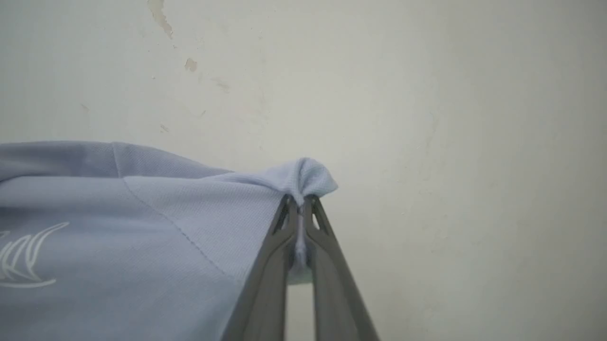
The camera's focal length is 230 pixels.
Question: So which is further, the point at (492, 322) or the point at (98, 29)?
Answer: point at (492, 322)

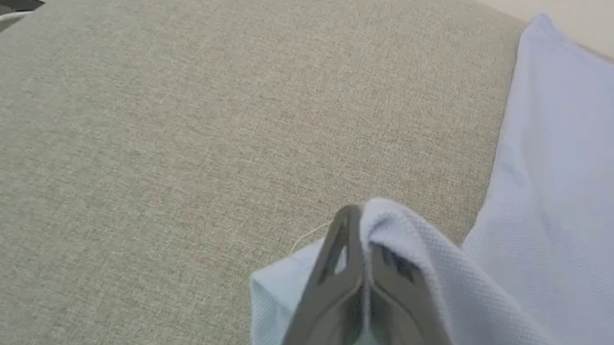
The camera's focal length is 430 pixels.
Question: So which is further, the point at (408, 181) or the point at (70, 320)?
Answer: point at (408, 181)

